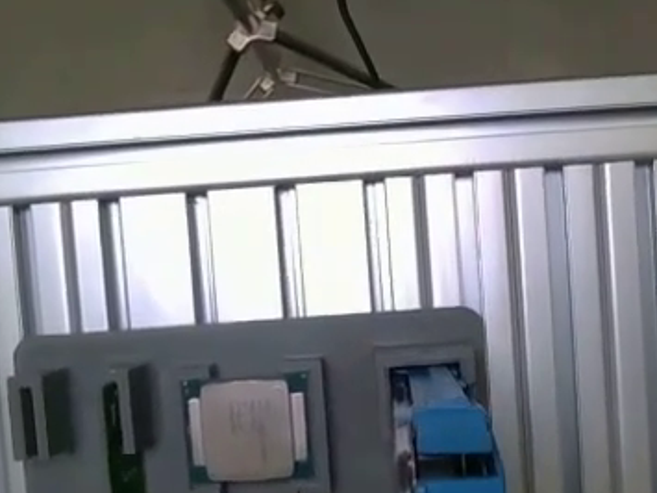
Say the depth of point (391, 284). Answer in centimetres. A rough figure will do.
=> 33 cm
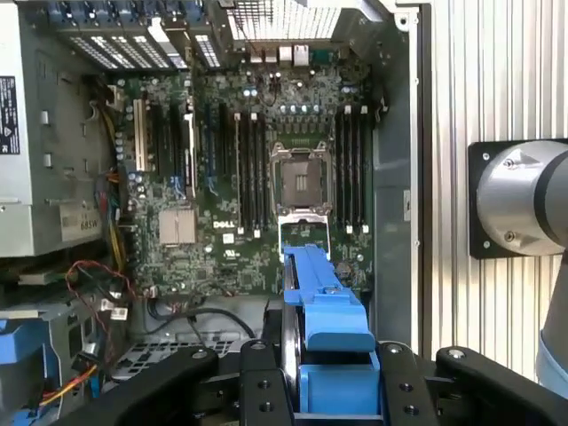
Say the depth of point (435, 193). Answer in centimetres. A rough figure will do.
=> 49 cm
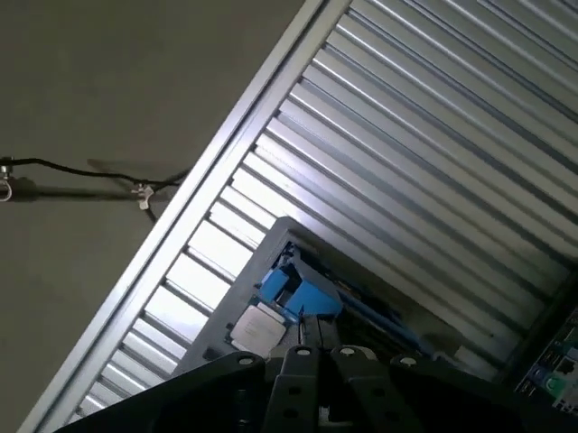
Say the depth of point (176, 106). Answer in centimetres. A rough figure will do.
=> 111 cm
